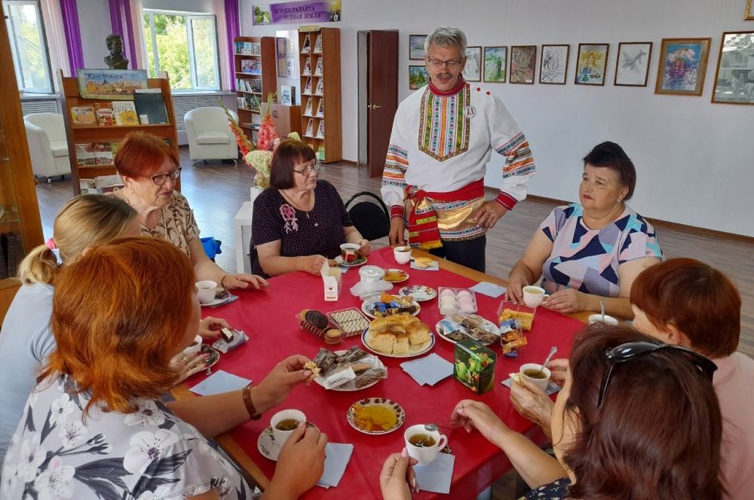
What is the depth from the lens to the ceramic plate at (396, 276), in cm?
218.9
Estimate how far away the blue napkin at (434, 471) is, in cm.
114.4
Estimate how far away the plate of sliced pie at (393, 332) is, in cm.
164.6
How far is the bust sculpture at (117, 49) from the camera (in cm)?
566.0
